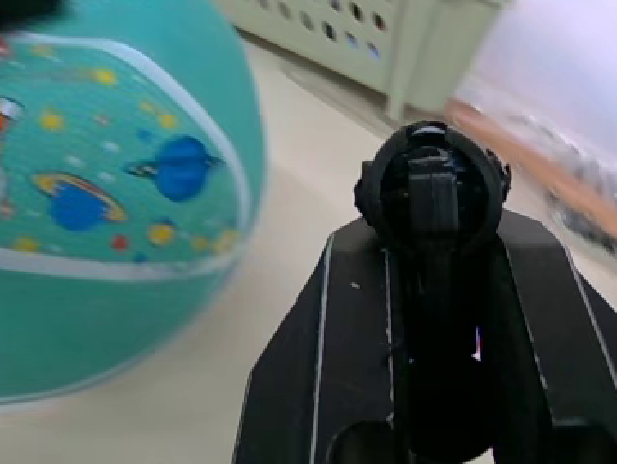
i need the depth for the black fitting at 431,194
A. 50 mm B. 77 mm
B.
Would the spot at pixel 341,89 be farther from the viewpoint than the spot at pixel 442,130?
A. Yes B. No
A.
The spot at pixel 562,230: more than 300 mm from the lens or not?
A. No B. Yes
B.
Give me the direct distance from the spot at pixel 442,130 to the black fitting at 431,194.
11 mm
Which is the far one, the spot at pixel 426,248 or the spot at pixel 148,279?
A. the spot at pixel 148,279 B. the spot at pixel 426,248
A.
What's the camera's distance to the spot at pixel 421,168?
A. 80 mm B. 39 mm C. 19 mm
A.
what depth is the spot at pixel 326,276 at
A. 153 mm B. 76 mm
B.
